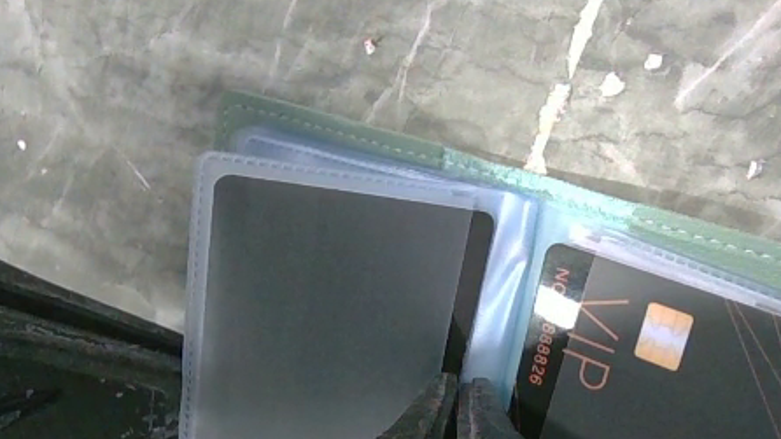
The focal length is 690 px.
- TCP lateral offset to the translucent pocket at [324, 331]: Left: 2.9cm.
- the black VIP credit card at [701, 392] left/right from fingers: Right: 4.2cm.
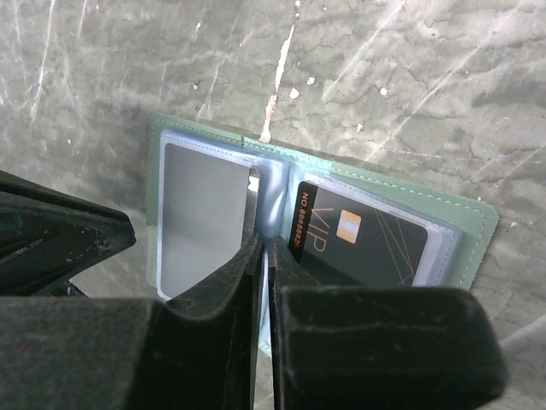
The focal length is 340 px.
- TCP lateral offset to the black credit card marked VIP at [367, 243]: Right: 3.7cm.
